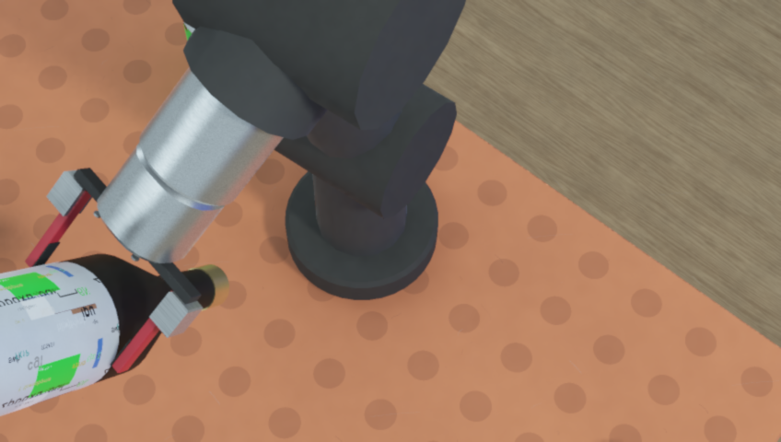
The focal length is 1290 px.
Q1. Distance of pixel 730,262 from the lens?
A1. 214 cm

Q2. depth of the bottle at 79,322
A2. 72 cm

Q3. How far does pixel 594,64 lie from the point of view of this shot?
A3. 232 cm

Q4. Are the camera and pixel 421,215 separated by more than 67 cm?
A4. yep

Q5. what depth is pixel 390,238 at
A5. 113 cm

